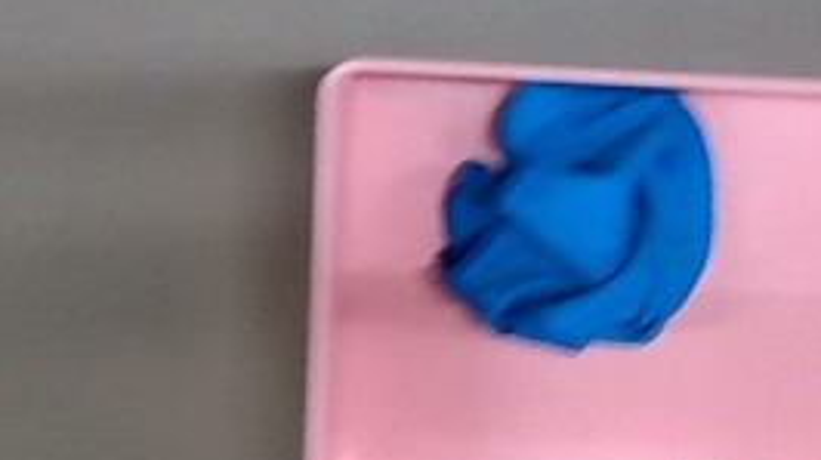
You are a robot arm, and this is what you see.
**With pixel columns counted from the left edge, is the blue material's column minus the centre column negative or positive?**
positive

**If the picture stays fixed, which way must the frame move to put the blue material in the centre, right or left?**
right

